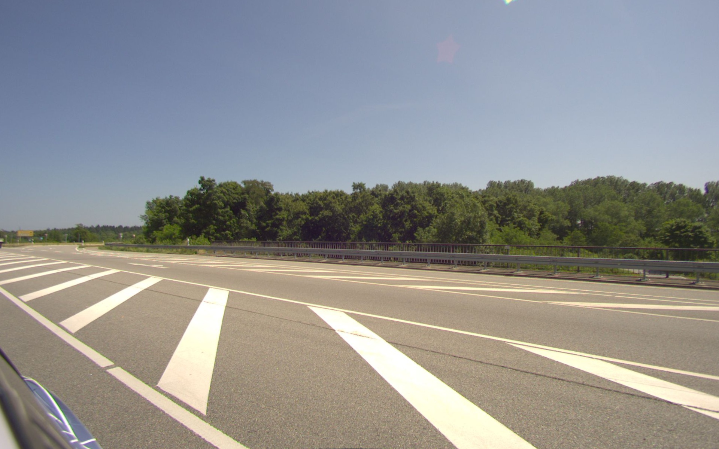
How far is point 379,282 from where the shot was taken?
1170 cm

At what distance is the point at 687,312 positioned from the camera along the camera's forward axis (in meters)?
7.06

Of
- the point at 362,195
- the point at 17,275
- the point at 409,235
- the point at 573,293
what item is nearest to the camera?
the point at 573,293

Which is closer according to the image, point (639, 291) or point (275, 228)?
point (639, 291)

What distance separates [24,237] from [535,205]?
3852 inches

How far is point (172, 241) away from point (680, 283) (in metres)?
49.1

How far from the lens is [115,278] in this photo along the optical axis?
12108 mm

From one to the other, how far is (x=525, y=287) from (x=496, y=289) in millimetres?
1091

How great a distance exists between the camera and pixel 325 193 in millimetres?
59161

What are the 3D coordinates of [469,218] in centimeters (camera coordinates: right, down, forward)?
(1199, -46, 3888)

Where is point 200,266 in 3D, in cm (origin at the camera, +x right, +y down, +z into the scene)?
(-754, 206, 1830)

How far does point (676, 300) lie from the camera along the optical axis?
852cm

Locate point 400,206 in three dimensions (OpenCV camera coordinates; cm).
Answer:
(585, -202, 4707)

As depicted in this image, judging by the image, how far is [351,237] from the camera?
49260mm

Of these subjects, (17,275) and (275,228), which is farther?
(275,228)

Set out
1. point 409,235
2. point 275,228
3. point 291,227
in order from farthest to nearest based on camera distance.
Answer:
point 291,227
point 409,235
point 275,228

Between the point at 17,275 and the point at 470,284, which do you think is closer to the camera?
the point at 470,284

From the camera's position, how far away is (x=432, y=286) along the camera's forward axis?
1077 centimetres

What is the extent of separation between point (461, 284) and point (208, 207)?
4000 centimetres

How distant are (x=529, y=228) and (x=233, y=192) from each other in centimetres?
5013

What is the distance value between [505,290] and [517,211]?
63863mm

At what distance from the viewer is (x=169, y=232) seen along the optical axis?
48.8m

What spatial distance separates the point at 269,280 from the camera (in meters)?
12.2
